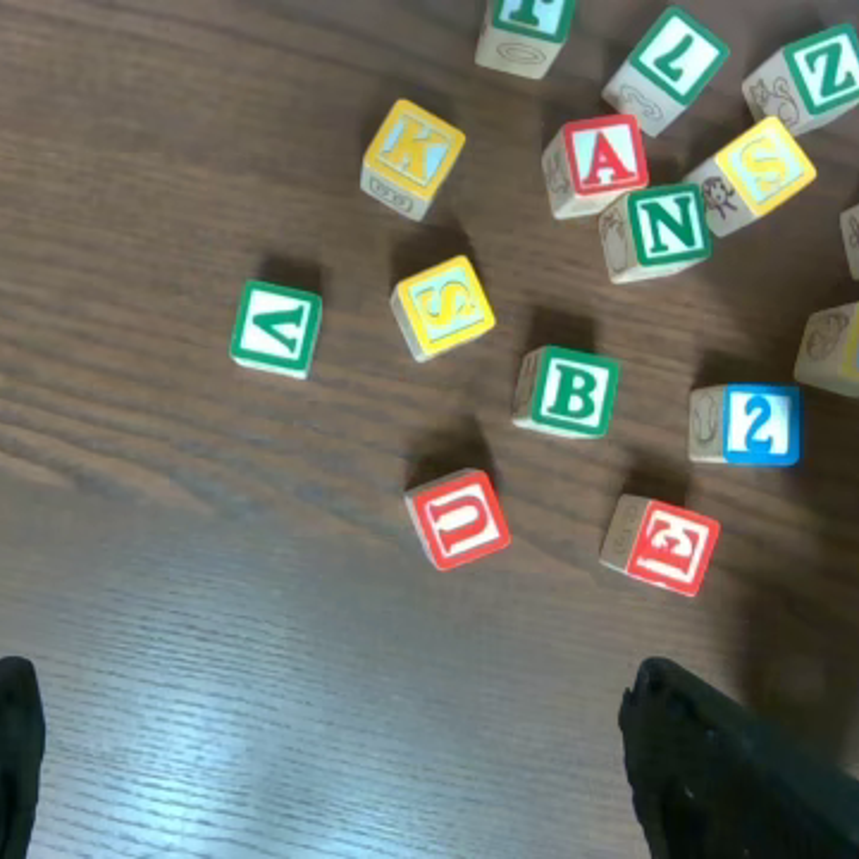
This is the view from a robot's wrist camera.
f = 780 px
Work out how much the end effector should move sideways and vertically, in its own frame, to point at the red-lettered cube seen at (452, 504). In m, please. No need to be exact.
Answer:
right by 0.05 / down by 0.08
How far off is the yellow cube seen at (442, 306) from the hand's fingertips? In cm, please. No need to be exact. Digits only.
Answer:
22
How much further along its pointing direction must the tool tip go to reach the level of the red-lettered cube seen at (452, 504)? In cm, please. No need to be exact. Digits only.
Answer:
18
